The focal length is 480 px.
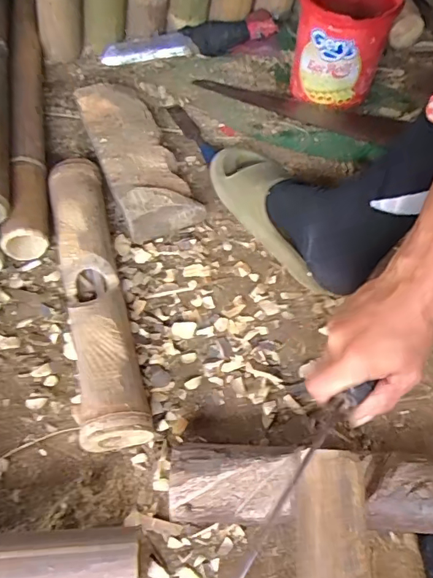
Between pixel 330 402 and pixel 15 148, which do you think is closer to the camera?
pixel 330 402

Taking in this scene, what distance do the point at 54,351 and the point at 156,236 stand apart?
20.5 cm

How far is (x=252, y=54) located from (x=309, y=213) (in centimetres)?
46.5

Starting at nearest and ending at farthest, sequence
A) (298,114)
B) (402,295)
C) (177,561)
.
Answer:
(402,295) < (177,561) < (298,114)

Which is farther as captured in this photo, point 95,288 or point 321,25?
point 321,25

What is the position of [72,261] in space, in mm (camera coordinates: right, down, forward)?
(-180, -34, 587)

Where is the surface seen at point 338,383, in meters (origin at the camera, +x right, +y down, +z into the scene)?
(0.098, 0.077, 0.386)

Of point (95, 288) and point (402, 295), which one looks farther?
point (95, 288)

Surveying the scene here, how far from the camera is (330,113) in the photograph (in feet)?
2.608

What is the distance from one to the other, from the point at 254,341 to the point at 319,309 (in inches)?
3.70

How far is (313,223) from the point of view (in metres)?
0.542

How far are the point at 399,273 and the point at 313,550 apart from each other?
0.228 m

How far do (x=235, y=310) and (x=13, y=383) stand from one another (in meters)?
0.279

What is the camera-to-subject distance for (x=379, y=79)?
84.9 centimetres

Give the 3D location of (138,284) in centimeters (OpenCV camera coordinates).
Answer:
(-10.3, -0.5, 61.9)

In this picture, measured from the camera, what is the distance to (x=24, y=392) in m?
0.540

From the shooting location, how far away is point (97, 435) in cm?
46.4

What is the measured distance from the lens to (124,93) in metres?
0.768

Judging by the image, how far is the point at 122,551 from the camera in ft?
1.319

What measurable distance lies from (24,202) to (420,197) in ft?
1.543

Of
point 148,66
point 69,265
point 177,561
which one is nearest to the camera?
point 177,561

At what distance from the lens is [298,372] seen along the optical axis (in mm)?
546

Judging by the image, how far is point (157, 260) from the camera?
63.9cm
